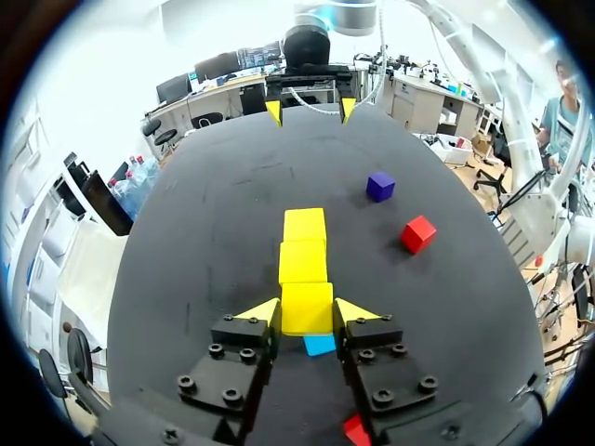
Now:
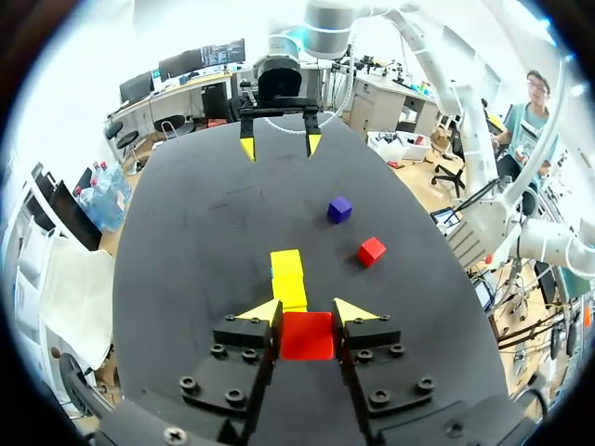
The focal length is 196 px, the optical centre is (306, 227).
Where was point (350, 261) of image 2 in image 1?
[392, 245]
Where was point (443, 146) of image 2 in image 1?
[484, 151]
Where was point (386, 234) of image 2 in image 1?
[435, 216]
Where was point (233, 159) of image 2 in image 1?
[263, 139]
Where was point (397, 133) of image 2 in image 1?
[438, 135]
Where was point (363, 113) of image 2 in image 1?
[403, 114]
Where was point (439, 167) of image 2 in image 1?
[480, 172]
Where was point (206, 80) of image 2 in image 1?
[244, 81]
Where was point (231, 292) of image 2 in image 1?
[239, 272]
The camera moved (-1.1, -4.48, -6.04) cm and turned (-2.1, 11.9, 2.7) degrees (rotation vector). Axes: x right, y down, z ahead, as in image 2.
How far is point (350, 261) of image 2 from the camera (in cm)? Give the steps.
Same point in image 1: (392, 245)
Lens distortion: too large to triangulate
Depth ~ 30.6 cm
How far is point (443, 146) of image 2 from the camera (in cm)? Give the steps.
Same point in image 1: (484, 151)
Lens distortion: too large to triangulate
Depth ~ 232.1 cm
